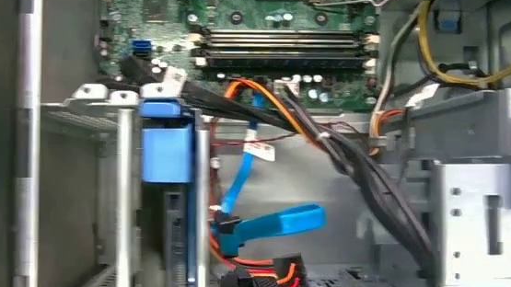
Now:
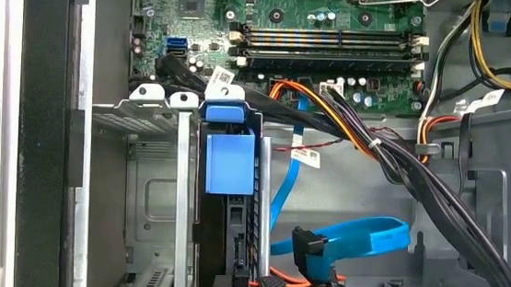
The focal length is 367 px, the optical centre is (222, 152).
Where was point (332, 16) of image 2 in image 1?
[289, 17]
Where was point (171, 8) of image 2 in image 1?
[136, 12]
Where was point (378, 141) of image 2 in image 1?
[326, 134]
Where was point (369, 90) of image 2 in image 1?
[325, 86]
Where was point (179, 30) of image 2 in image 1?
[144, 33]
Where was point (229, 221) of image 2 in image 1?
[167, 207]
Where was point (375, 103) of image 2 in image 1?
[331, 99]
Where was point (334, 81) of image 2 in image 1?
[290, 78]
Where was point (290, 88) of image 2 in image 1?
[246, 86]
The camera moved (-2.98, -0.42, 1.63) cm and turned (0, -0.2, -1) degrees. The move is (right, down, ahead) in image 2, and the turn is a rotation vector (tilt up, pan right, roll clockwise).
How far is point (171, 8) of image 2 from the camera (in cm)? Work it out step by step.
In image 1: (136, 12)
Lens distortion: small
With the camera's turn undone = (136, 12) rotated by (0, 0.2, 1) degrees = (140, 11)
Shift in x = 140 - 171 = -31 px
Pixels from centre = 140 - 222 = -82 px
Depth = (focal length * move right - pixels from centre * move ahead) / shift = (367 * (-2.98) - (-82) * 1.63) / (-31) = (-1093.66 - (-133.66)) / (-31) = -960 / (-31) = 31.0 cm
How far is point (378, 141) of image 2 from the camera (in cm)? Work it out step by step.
In image 1: (326, 134)
Lens distortion: small
With the camera's turn undone = (326, 134) rotated by (0, 0.2, 1) degrees = (328, 136)
Shift in x = 328 - 378 = -50 px
Pixels from centre = 328 - 222 = 106 px
Depth = (focal length * move right - pixels from centre * move ahead) / shift = (367 * (-2.98) - 106 * 1.63) / (-50) = (-1093.66 - 172.78) / (-50) = -1266.44 / (-50) = 25.3 cm
